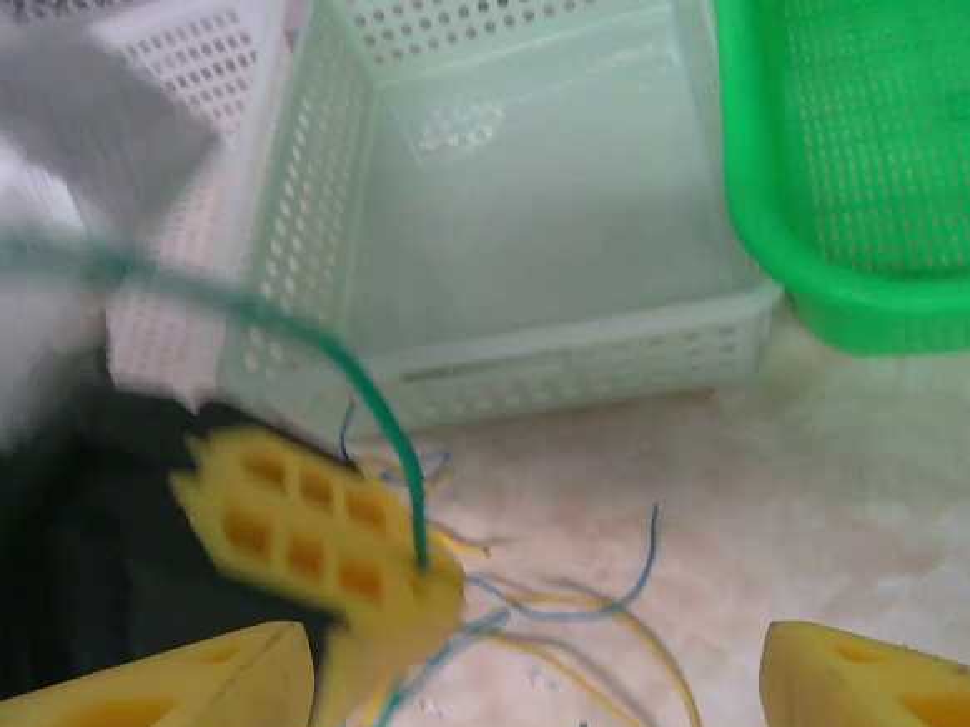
Quick check: is the pale mint perforated plastic basket near <493, 203> on the right side of the gripper? No
Can you tell me if the pale mint perforated plastic basket near <493, 203> is right or left of the green basket near <895, 125> in this shot? Left
In the direction the gripper is pointing, would moving 50 centimeters take the fingertips beyond the green basket near <895, 125>? Yes
